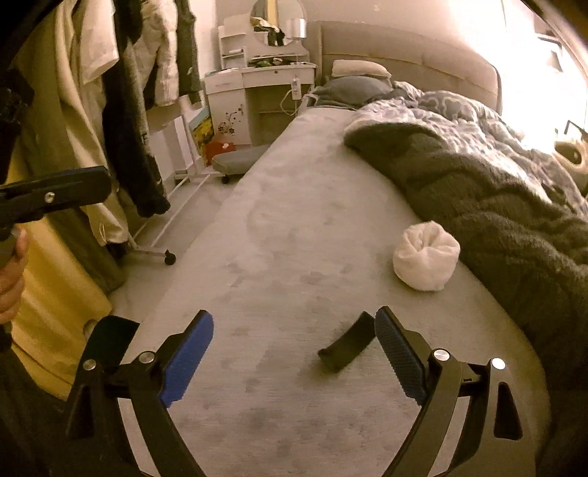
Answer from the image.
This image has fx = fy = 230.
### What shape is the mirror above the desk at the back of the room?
Rounded

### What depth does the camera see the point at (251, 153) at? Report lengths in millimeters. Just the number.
1320

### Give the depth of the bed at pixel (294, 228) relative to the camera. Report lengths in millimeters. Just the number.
268

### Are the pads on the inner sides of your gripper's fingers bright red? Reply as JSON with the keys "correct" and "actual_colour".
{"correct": false, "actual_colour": "blue"}

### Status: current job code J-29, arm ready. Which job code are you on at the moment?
J-29

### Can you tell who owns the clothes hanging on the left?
No, I can't tell.

